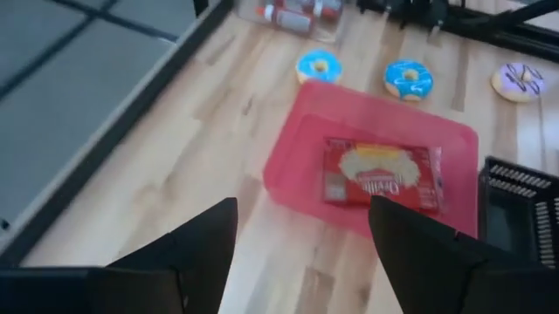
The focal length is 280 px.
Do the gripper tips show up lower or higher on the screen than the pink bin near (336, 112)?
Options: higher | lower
lower
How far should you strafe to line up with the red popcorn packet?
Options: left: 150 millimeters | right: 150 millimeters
right: 150 millimeters
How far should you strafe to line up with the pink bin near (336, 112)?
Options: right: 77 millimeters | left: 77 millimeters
right: 77 millimeters
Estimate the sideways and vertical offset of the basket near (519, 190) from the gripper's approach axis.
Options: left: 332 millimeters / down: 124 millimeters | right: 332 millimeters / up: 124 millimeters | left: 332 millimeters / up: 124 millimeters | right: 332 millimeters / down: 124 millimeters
right: 332 millimeters / down: 124 millimeters
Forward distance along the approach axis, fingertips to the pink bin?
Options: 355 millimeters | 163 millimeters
355 millimeters
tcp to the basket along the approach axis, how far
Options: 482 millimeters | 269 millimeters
269 millimeters
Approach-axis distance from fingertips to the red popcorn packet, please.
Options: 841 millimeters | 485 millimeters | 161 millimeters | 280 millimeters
280 millimeters
